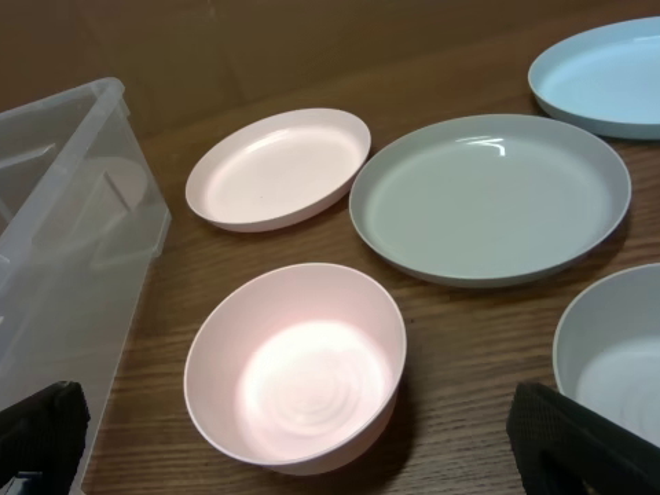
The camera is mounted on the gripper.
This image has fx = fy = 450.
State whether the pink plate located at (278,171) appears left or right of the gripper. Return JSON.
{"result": "left"}
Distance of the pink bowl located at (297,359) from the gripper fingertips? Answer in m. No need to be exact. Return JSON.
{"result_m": 0.19}
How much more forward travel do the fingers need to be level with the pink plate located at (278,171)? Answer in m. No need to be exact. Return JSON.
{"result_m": 0.37}
